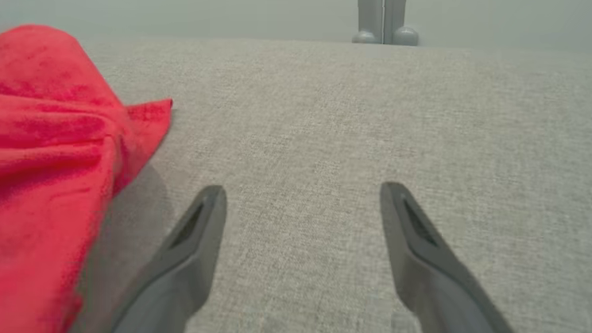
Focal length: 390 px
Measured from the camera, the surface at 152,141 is 23.4 cm away.
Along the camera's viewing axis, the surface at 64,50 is 20.0 cm out.
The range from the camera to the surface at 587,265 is 14.9 cm.
